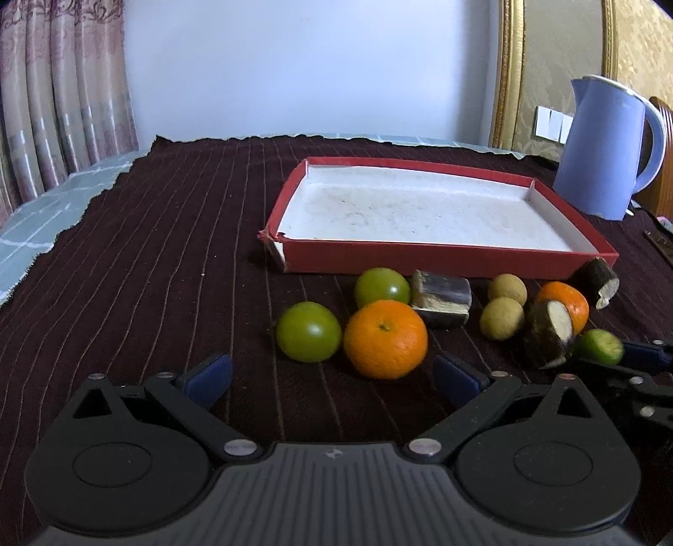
Is point [453, 111] less than 100 centimeters out from the lens? -> Yes.
Along the viewing direction, how far away is point [513, 460]? -> 4.9 centimeters.
Next, the distance between point [270, 411] and point [534, 124]. -> 92.0 centimeters.
What's the difference between how far point [87, 152] is and how far point [270, 411] is from the camera? -> 56.7 centimeters.
Point [534, 124] farther than point [396, 189] by? -> 29.6 centimeters.
